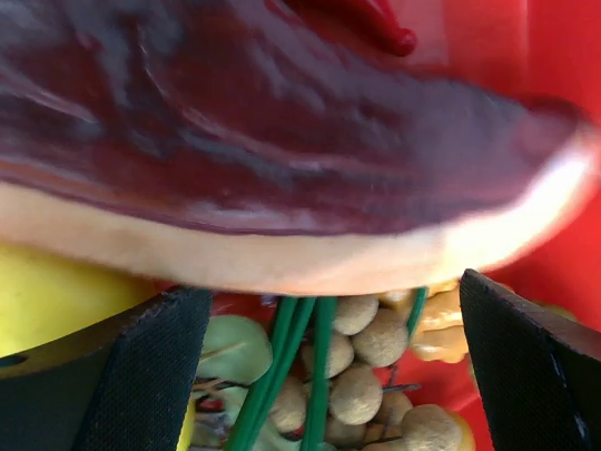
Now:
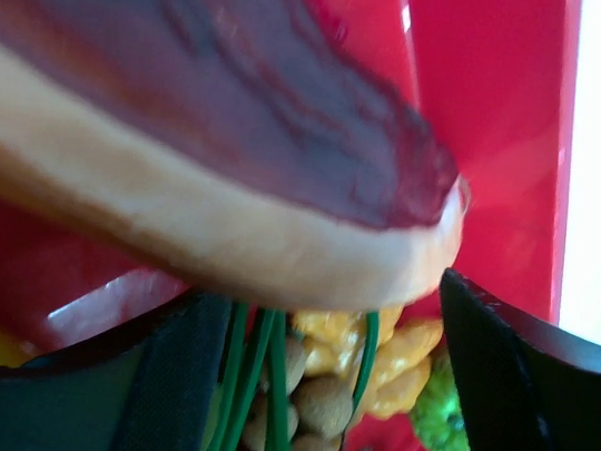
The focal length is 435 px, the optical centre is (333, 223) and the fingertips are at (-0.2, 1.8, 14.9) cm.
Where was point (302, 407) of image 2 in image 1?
[360, 342]
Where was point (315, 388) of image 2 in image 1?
[374, 327]
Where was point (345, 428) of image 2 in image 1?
[397, 361]
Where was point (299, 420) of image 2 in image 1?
[356, 354]
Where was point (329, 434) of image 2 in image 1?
[384, 365]
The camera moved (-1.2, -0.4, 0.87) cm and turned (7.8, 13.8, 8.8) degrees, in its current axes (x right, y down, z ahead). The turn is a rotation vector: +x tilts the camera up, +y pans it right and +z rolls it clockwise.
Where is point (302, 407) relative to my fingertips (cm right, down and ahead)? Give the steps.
Match in image 1: (360, 342)
Lens distortion: small
With the camera's turn undone = (360, 342) rotated by (-7.8, -13.8, -8.8) degrees = (277, 412)
Parallax in x = 277 - 302 = -25 px
Pixels from centre = 277 - 333 = -56 px
Depth = (focal length * move right - pixels from centre * move ahead) / parallax = (435 * (-1.2) - (-56) * 0.87) / (-25) = (-522 - (-48.72)) / (-25) = -473.28 / (-25) = 18.9 cm
Right of the camera = (x - centre x) * depth / focal length = (302 - 333) * 18.9 / 435 = -1.3 cm
Down from the camera = (y - centre y) * depth / focal length = (407 - 223) * 18.9 / 435 = 8.0 cm
Offset = (right, down, depth) - fingertips = (-1.3, 8.0, 18.9) - (-0.2, 1.8, 14.9) = (-1.1, 6.2, 4.0) cm
Between the fingers? no
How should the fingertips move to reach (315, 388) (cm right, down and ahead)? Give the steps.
Match in image 1: (374, 327)
Lens distortion: small
With the camera's turn undone = (374, 327) rotated by (-7.8, -13.8, -8.8) degrees = (289, 393)
Parallax in x = 289 - 315 = -26 px
Pixels from centre = 289 - 333 = -44 px
Depth = (focal length * move right - pixels from centre * move ahead) / parallax = (435 * (-1.2) - (-44) * 0.87) / (-26) = (-522 - (-38.28)) / (-26) = -483.72 / (-26) = 18.6 cm
Right of the camera = (x - centre x) * depth / focal length = (315 - 333) * 18.6 / 435 = -0.8 cm
Down from the camera = (y - centre y) * depth / focal length = (388 - 223) * 18.6 / 435 = 7.1 cm
Offset = (right, down, depth) - fingertips = (-0.8, 7.1, 18.6) - (-0.2, 1.8, 14.9) = (-0.6, 5.3, 3.7) cm
Between the fingers? no
